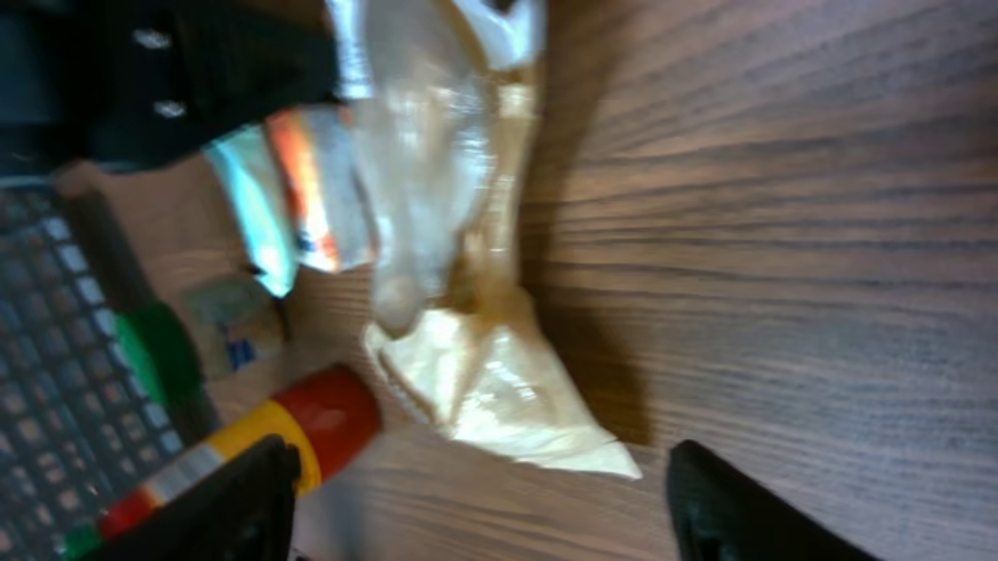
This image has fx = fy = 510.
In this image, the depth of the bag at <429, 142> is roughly 15.2 cm.
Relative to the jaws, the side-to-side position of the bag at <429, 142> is 2.0 cm left.
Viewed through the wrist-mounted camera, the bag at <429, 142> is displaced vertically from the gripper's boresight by 4.5 cm up.
